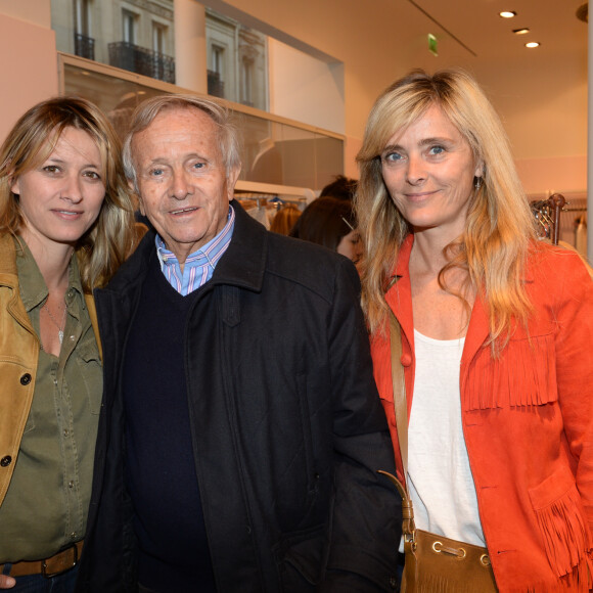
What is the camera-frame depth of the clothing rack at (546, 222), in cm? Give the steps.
Edges: (554, 193), (554, 244)
Actual span across the view ≈ 23.6 cm
Span in the image = 244 − 193 = 51 px
Focal length ≈ 660 px
Distance = focal length × actual span / span in the image = 660 × 23.6 / 51 = 305.4 cm
